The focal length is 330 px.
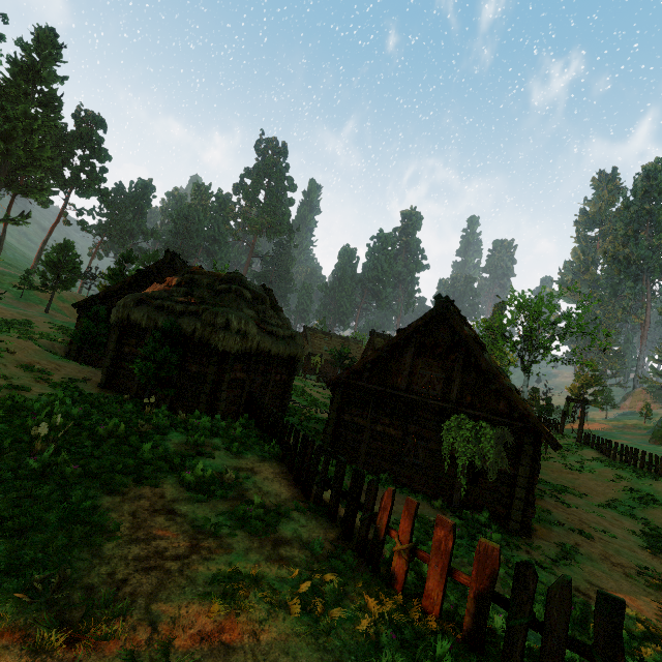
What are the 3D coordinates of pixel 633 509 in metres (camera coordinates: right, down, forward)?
(15.52, 9.16, 16.98)

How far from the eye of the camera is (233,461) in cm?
845

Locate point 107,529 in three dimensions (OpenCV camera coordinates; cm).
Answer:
(-332, 294, 491)

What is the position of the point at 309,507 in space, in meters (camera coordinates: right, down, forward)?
(-0.45, 3.75, 7.03)

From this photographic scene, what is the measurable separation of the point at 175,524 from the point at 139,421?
4.81m

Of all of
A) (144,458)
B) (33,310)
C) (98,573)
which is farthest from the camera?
(33,310)

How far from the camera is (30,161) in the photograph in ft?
156

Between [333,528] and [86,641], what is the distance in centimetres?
407

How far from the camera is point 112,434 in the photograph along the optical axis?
27.5 ft

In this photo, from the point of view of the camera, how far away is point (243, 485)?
7312mm

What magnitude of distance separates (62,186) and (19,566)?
68.5 meters

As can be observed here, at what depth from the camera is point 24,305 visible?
38125 mm

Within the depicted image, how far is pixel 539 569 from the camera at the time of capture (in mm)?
9164

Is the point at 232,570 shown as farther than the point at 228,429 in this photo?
No

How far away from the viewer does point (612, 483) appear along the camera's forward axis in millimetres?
19703

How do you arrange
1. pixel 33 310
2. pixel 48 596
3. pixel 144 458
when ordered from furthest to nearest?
1. pixel 33 310
2. pixel 144 458
3. pixel 48 596

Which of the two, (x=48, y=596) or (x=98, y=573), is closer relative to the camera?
(x=48, y=596)

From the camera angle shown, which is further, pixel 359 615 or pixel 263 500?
pixel 263 500

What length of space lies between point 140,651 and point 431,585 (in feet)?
11.9

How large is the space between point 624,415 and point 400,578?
87.7 metres

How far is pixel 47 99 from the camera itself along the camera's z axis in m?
46.2

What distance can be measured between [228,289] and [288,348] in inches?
157

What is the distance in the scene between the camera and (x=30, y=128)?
142 ft
